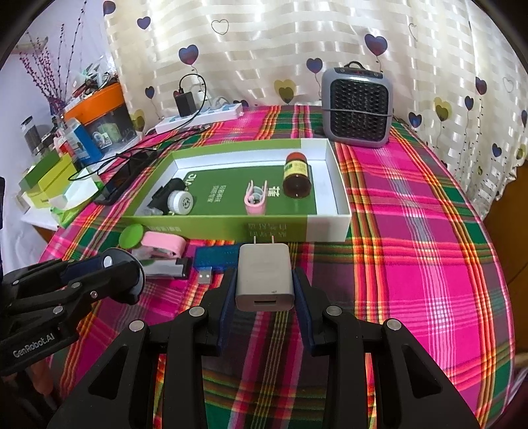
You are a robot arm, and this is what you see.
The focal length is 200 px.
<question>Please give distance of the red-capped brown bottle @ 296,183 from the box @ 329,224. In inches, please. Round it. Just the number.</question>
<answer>3</answer>
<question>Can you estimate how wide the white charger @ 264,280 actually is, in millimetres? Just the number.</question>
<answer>30</answer>
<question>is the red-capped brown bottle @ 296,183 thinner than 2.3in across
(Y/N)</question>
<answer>Y</answer>
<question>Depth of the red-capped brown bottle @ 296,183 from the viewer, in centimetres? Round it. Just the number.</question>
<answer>21</answer>
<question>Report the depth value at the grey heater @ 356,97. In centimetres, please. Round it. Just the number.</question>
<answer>24</answer>
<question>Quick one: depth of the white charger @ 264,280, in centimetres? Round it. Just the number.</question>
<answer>11</answer>
